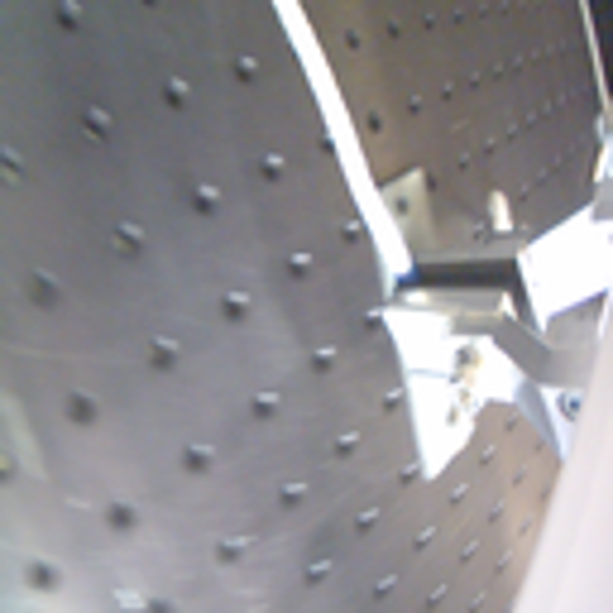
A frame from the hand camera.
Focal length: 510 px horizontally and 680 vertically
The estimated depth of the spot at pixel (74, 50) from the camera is 11.8cm.
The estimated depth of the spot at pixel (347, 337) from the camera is 17.3cm.
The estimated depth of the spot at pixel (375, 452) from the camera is 18.0cm.
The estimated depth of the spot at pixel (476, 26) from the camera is 22.7cm.
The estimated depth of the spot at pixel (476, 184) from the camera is 22.1cm.
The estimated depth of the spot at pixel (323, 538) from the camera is 16.5cm.
